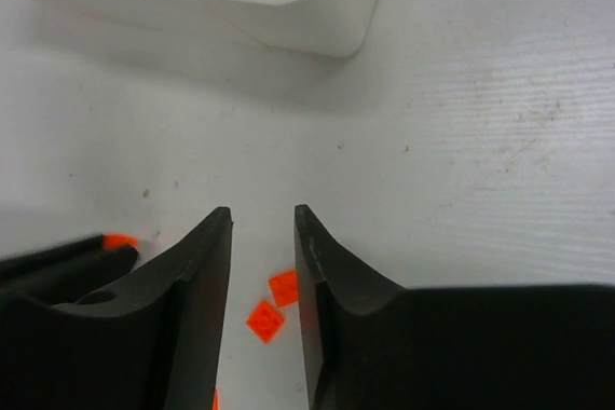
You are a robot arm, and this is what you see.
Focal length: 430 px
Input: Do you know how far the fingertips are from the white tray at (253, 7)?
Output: 72 mm.
